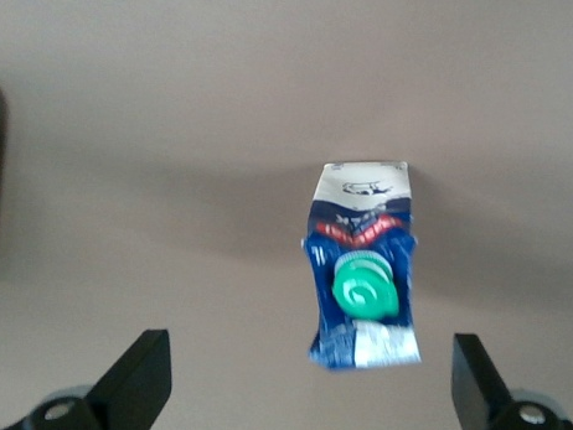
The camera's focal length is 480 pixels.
### Is the green cap @ (365, 293) right of the gripper or left of it? Tell me briefly.
Right, judging by the image.

### I need the approach-axis distance from the fingertips to the green cap @ (365, 293). In centimetres, please. Tell me briefly.
Estimated 8.6 cm.

